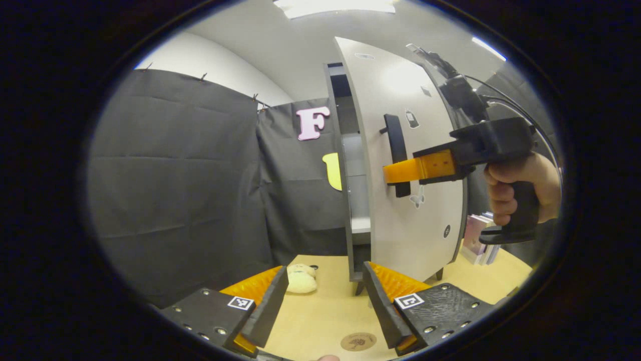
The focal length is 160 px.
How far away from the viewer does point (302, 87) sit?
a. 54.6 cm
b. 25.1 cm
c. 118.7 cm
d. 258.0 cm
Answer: d. 258.0 cm
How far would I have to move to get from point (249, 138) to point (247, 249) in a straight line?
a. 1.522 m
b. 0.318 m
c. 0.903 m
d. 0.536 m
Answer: c. 0.903 m
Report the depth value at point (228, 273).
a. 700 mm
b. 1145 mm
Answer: a. 700 mm
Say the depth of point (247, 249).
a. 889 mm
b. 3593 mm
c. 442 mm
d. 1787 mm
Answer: a. 889 mm
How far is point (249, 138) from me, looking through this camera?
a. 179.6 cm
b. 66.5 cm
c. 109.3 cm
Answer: c. 109.3 cm
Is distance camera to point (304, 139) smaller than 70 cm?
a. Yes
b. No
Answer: b. No
